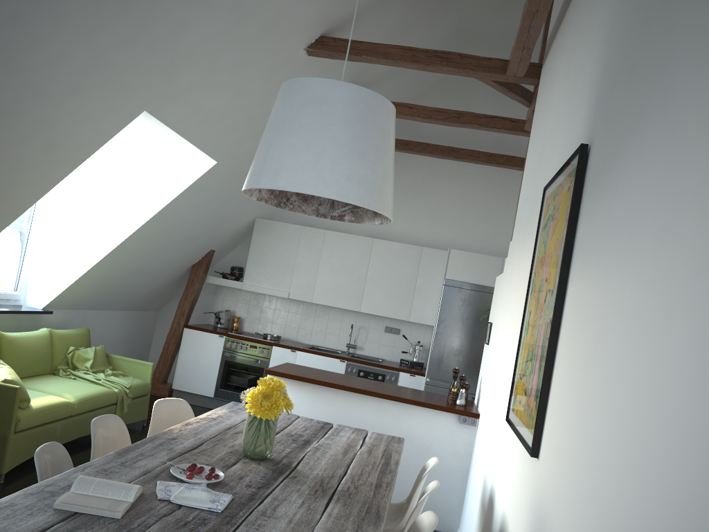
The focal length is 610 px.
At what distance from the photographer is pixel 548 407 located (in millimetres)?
2231

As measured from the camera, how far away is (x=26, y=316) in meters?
5.56

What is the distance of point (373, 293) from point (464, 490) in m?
3.16

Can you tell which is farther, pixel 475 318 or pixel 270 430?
pixel 475 318

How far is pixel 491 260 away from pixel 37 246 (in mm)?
4690

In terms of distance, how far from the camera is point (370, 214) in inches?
120

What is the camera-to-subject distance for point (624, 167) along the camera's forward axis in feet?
5.82

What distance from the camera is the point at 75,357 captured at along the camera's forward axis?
561 centimetres

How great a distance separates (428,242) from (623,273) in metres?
6.22

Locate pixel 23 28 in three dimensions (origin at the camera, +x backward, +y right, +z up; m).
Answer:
(-3.00, -1.62, 1.16)

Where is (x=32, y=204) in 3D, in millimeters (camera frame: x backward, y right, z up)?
(-4261, -2237, 430)

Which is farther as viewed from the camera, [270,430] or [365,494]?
[270,430]

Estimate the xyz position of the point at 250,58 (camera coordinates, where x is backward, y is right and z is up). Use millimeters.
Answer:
(-4572, -771, 1544)

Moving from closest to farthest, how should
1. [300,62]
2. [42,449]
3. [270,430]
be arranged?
[42,449] < [270,430] < [300,62]

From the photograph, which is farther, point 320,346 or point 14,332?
point 320,346

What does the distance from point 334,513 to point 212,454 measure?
2.36 feet

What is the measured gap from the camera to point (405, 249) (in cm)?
737

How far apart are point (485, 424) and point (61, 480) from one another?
2765mm

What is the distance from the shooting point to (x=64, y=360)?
556 centimetres

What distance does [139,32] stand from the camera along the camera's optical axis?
3.56 m

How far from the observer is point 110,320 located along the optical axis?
7011 mm

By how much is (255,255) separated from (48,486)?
5.66 m

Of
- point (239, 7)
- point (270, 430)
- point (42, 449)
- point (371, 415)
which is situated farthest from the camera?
point (371, 415)
